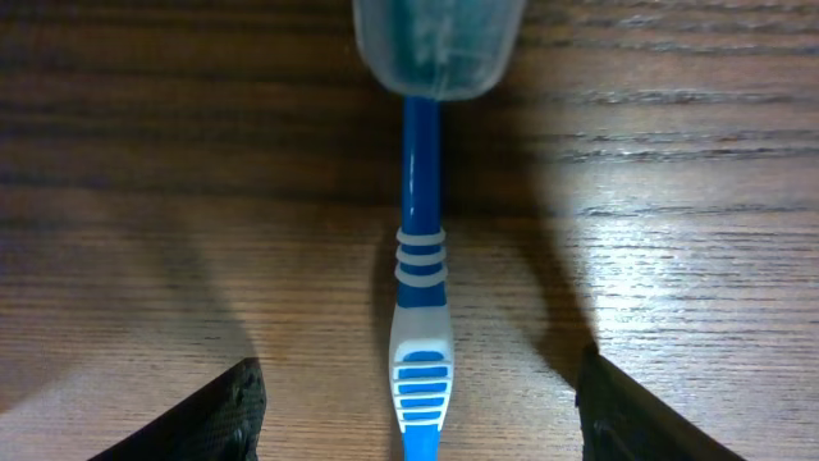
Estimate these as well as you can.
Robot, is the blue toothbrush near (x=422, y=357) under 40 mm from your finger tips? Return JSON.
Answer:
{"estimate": true}
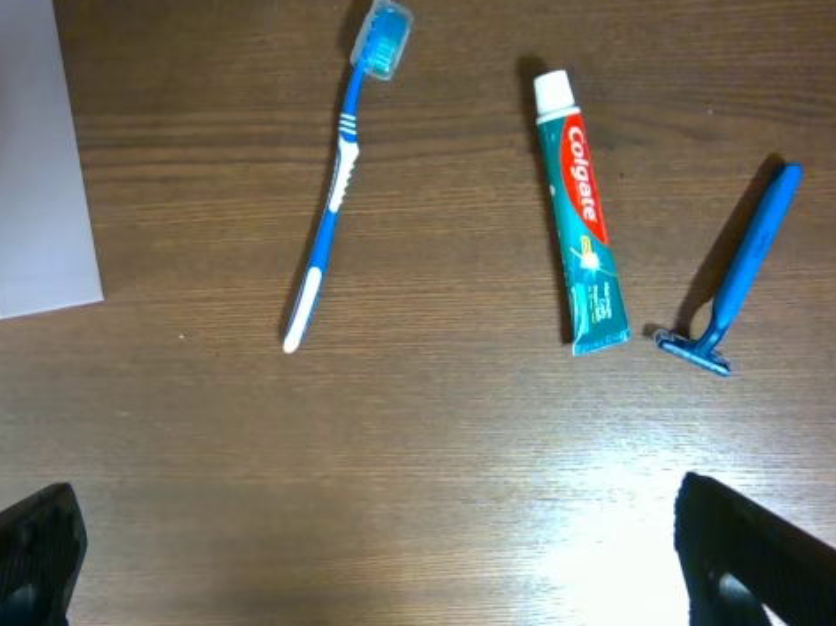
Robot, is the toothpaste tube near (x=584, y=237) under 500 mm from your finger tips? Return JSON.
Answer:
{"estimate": true}
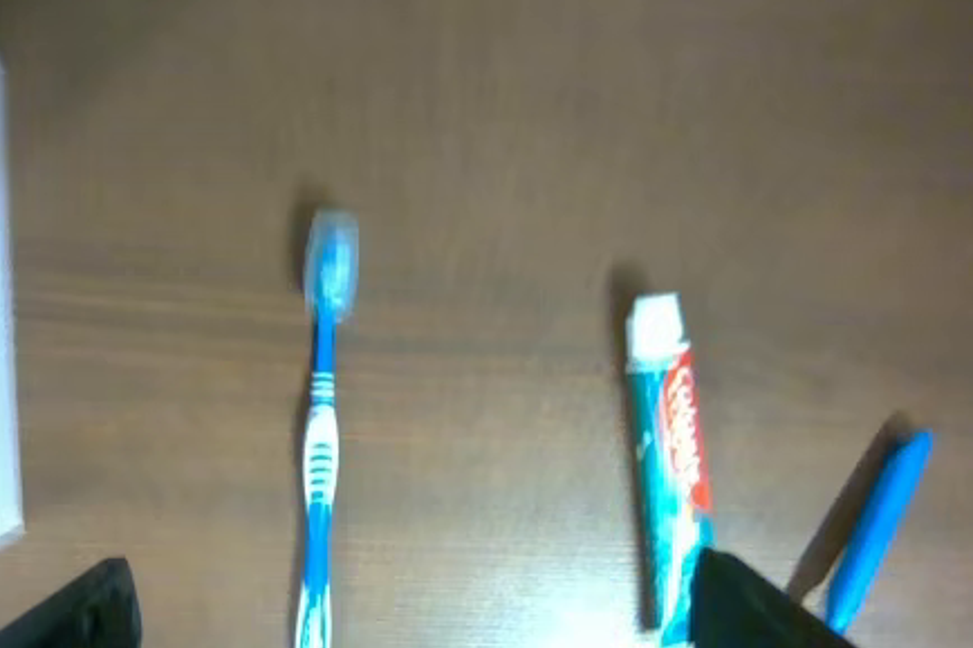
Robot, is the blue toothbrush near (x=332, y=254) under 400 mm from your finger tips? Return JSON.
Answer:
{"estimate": true}
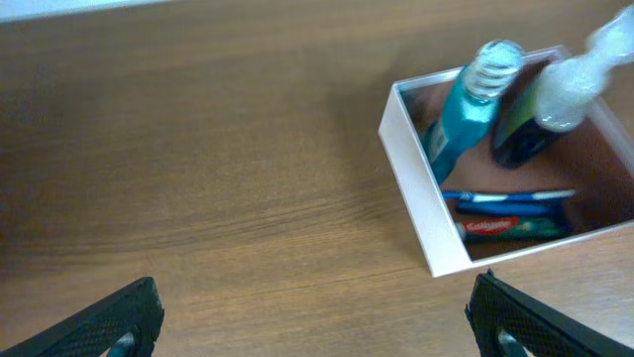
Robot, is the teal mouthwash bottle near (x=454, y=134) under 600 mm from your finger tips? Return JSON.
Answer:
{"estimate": true}
